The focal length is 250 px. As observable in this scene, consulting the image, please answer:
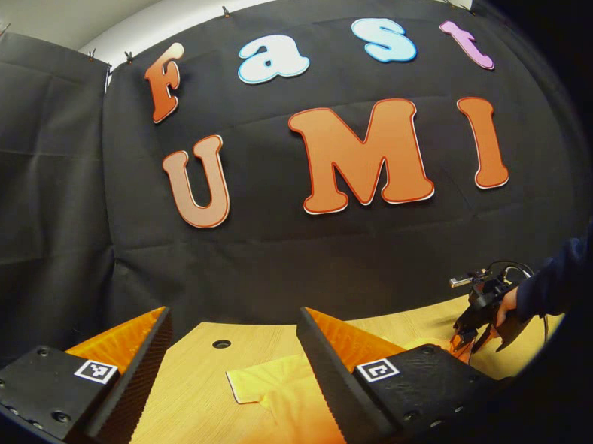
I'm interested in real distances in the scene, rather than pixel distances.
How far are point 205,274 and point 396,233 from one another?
2.037 ft

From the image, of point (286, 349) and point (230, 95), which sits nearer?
point (286, 349)

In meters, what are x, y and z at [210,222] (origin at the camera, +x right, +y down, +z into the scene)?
(-0.268, 0.004, 0.717)

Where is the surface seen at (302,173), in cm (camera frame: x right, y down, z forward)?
(1.9, -14.9, 65.5)

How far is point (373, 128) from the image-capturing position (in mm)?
599

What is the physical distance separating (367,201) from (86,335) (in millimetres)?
1069

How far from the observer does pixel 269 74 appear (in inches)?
24.97

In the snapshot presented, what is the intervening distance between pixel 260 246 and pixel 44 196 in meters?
0.78

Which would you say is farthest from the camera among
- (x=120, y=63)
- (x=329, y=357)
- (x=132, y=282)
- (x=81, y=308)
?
(x=120, y=63)

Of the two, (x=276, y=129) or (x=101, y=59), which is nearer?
(x=276, y=129)

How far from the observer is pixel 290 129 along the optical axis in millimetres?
637

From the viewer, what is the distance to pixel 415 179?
60.5cm

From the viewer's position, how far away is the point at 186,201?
2.353 ft

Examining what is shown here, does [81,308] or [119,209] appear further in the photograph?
[119,209]

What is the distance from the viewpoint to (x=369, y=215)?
64.8 centimetres

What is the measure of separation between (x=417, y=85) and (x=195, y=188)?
0.81 m

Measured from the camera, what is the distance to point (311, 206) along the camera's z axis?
0.66 meters

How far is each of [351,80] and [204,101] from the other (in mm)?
493

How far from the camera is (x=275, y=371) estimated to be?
465 mm

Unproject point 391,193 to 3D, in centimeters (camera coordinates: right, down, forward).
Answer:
(26.5, -8.2, 62.3)

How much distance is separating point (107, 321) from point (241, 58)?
1.24 m

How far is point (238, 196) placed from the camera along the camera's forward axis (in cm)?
68.8

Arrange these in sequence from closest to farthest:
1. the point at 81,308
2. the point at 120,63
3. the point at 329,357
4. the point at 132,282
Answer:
the point at 329,357 → the point at 81,308 → the point at 132,282 → the point at 120,63
